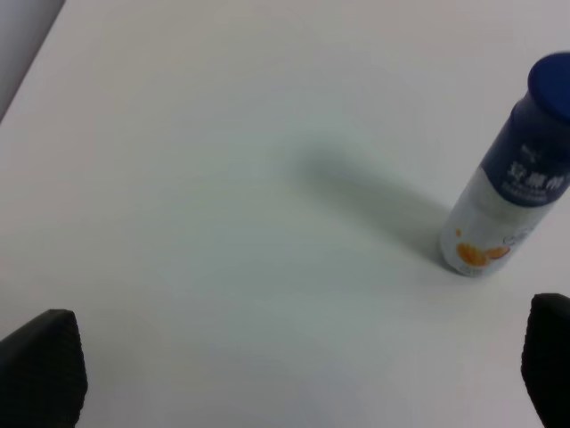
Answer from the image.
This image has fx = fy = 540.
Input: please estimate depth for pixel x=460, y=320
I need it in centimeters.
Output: 37.5cm
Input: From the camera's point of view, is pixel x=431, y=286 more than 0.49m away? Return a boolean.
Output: false
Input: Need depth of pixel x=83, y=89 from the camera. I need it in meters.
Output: 0.470m
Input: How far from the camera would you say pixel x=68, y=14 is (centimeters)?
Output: 51.7cm
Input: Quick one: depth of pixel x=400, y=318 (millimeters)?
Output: 374mm
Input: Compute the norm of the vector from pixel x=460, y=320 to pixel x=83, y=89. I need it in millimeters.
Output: 357mm
